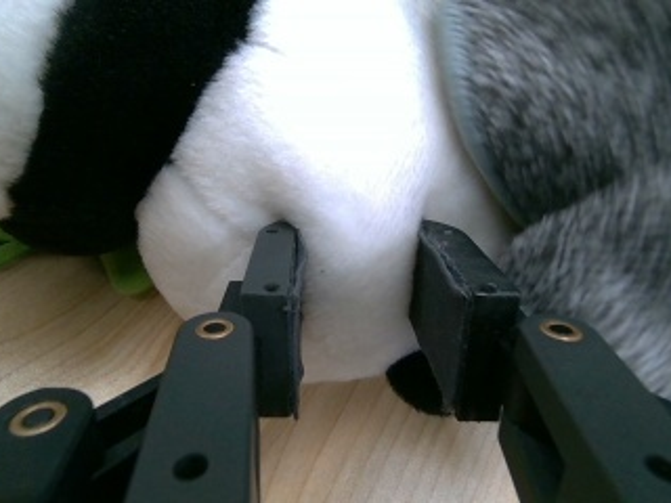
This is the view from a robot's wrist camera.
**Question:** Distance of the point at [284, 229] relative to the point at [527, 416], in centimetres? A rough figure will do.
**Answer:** 6 cm.

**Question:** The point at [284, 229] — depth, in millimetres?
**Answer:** 97 mm.

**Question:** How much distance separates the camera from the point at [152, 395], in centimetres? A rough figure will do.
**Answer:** 7 cm.

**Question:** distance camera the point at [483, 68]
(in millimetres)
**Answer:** 115 mm.

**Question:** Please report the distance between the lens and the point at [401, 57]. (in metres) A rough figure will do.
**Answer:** 0.12 m.

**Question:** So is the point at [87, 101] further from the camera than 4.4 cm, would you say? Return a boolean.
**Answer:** True

